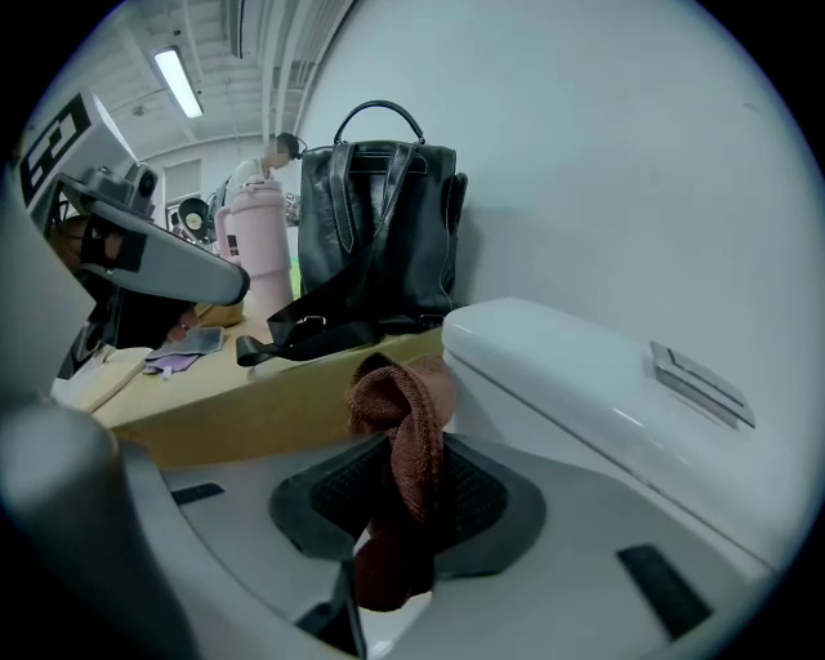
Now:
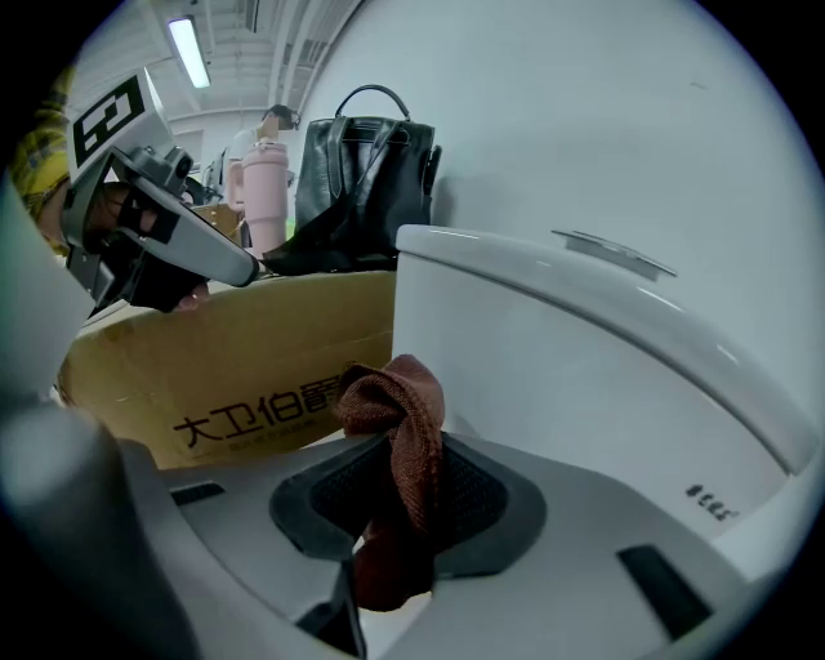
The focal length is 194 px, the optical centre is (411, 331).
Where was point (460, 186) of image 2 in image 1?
[487, 219]
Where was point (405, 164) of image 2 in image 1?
[425, 198]
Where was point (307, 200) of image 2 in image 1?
[312, 251]
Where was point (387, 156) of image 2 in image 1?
[403, 190]
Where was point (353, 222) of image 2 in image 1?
[372, 281]
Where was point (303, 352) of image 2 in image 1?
[328, 431]
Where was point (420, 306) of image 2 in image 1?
[479, 424]
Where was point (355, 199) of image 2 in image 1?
[371, 252]
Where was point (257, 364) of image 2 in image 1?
[279, 449]
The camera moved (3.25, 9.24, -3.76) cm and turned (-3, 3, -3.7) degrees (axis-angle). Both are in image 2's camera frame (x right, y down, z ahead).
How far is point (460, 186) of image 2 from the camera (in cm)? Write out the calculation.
Match in image 1: (487, 219)
Lens distortion: too large to triangulate
Depth ≈ 34.4 cm
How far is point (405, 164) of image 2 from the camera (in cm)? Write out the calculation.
Match in image 1: (425, 198)
Lens distortion: too large to triangulate
Depth ≈ 28.8 cm
